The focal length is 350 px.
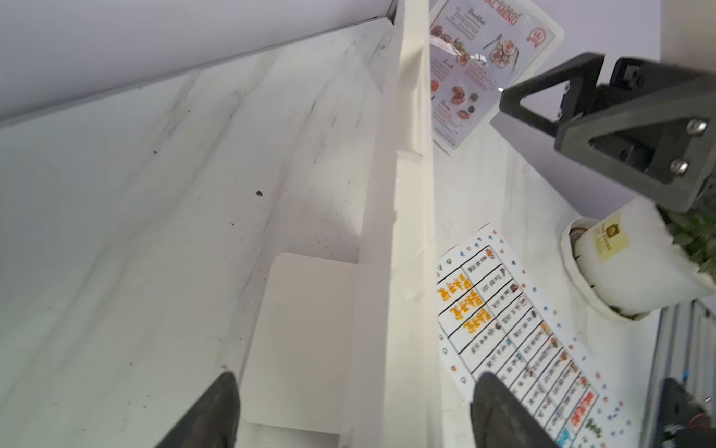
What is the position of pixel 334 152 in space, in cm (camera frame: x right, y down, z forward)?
(-3.3, -9.5, 48.2)

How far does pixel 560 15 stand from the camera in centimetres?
55.7

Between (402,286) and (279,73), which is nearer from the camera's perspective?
(402,286)

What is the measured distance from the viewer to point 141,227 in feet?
1.136

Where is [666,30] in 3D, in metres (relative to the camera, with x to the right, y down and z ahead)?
(0.188, -0.110, 0.202)

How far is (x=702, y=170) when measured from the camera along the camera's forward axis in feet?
0.591

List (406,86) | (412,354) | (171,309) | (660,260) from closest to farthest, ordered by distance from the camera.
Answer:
(412,354), (406,86), (171,309), (660,260)

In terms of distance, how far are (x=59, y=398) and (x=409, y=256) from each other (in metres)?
0.318

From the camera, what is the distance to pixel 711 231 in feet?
1.330

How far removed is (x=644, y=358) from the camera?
0.531 metres

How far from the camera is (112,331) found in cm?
30.3

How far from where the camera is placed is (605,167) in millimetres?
197

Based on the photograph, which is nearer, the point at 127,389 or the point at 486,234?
the point at 127,389

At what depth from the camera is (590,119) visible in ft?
0.615

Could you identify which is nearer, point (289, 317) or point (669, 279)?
point (289, 317)

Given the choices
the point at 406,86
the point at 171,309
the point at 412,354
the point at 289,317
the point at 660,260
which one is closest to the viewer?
the point at 412,354

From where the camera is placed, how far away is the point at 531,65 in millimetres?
465

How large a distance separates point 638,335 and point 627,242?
0.525ft

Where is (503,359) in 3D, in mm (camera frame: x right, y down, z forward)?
(176, 152, 438)

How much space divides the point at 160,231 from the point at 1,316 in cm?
12.3

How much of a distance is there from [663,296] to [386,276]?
0.567m

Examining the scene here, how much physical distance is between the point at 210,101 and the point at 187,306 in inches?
9.63

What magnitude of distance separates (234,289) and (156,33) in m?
0.298
